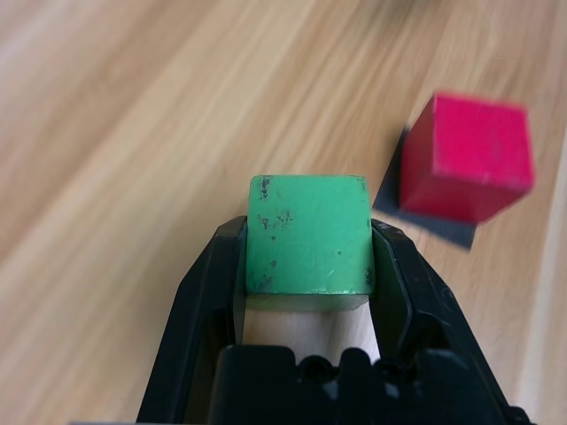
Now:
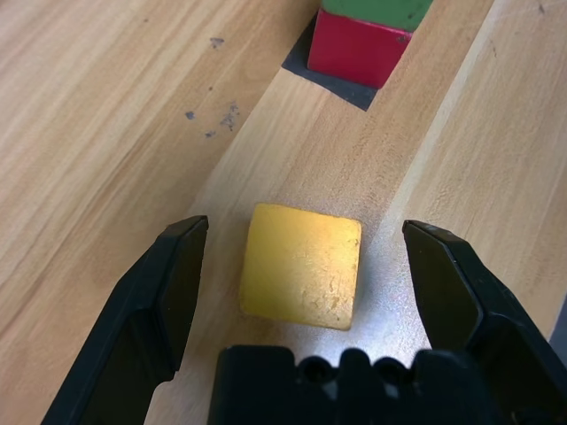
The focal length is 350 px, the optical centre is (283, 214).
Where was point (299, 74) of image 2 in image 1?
[393, 215]
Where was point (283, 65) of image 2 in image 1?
[373, 207]
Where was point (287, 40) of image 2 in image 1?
[373, 180]
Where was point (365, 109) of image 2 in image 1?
[469, 248]
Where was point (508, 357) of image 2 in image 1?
on the gripper
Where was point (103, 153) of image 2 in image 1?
hidden
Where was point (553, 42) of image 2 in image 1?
out of view
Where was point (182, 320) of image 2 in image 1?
on the gripper
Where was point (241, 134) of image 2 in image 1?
hidden
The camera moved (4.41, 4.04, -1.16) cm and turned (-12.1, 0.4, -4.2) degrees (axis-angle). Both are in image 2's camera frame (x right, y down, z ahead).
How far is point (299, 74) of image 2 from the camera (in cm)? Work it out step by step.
In image 1: (393, 215)
Lens distortion: small
Without the rotation = (393, 215) rotated by (12.1, -0.4, 4.2) degrees = (395, 148)
Disparity in x = 395 - 299 = 96 px
Pixels from centre = 395 - 283 = 112 px
Depth = (focal length × move right - pixels from centre × move ahead) / disparity = (350 × 4.41 - 112 × (-1.16)) / 96 = (1543.5 - (-129.92)) / 96 = 1673.42 / 96 = 17.4 cm
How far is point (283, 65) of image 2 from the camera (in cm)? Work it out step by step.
In image 1: (373, 207)
Lens distortion: small
Without the rotation = (373, 207) rotated by (12.1, -0.4, 4.2) degrees = (376, 139)
Disparity in x = 376 - 283 = 93 px
Pixels from centre = 376 - 283 = 93 px
Depth = (focal length × move right - pixels from centre × move ahead) / disparity = (350 × 4.41 - 93 × (-1.16)) / 93 = (1543.5 - (-107.88)) / 93 = 1651.38 / 93 = 17.8 cm
